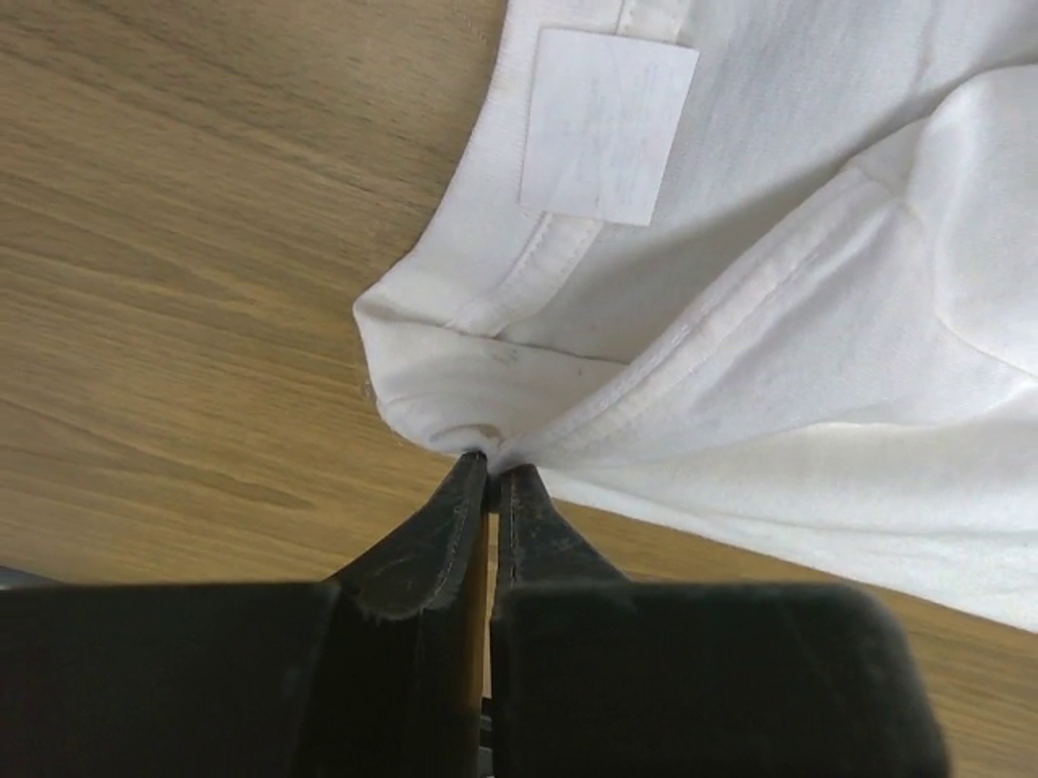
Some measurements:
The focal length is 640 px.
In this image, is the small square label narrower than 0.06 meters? yep
